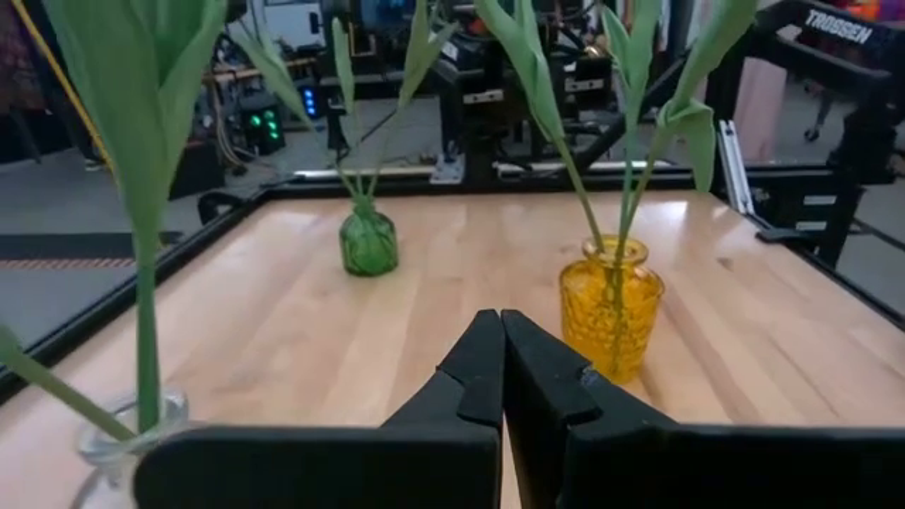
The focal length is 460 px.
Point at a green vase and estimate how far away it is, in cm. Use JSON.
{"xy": [369, 246], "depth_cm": 51.1}
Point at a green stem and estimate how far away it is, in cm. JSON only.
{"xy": [111, 429], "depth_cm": 15.1}
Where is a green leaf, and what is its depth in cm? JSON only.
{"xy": [344, 79], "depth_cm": 51.5}
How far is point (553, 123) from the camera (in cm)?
29.4
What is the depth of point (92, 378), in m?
0.378
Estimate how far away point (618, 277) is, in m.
0.324
